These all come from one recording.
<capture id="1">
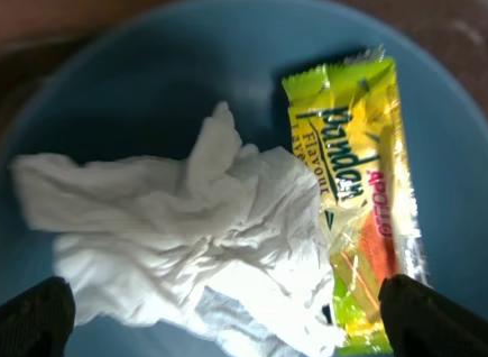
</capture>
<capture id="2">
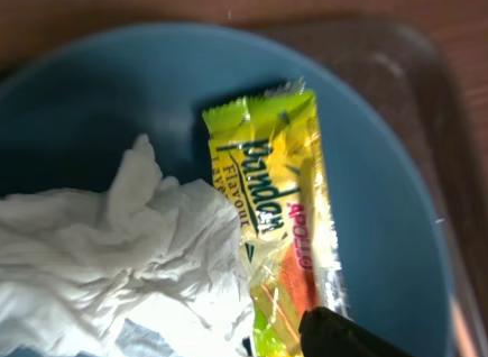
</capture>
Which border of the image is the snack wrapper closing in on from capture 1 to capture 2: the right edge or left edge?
left edge
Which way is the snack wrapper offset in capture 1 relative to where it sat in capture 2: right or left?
right
